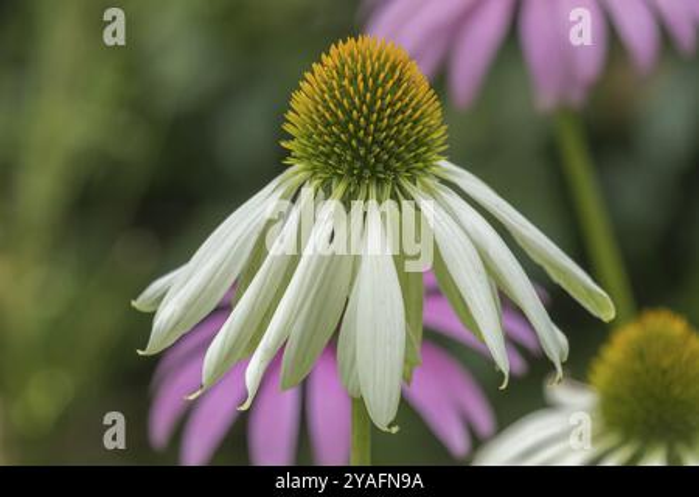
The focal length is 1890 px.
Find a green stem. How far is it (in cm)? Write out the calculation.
Location: (592, 213)
Edges: (561, 111), (626, 320)
Span in the image = √((626 − 561)² + (320 − 111)²) = 219 px
Physical span ≈ 5.5 cm
Distance from the camera = focal length × physical span ÷ span in the image = 1890 × 5.5 ÷ 219 = 47.5 cm
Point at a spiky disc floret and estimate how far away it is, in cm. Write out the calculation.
Location: (365, 117)
Edges: (286, 114), (441, 118)
Span in the image = √((441 − 286)² + (118 − 114)²) = 155 px
Physical span ≈ 3.0 cm
Distance from the camera = focal length × physical span ÷ span in the image = 1890 × 3.0 ÷ 155 = 36.6 cm
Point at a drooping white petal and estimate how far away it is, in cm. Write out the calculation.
Location: (379, 325)
Edges: (375, 205), (382, 429)
Span in the image = √((382 − 375)² + (429 − 205)²) = 224 px
Physical span ≈ 3.8 cm
Distance from the camera = focal length × physical span ÷ span in the image = 1890 × 3.8 ÷ 224 = 32.1 cm
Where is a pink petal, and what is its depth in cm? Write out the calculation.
Location: (328, 412)
Edges: (323, 351), (333, 465)
Span in the image = √((333 − 323)² + (465 − 351)²) = 114 px
Physical span ≈ 3.0 cm
Distance from the camera = focal length × physical span ÷ span in the image = 1890 × 3.0 ÷ 114 = 49.7 cm
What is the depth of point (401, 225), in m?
0.345
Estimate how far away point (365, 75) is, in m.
0.369
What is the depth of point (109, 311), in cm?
66.6
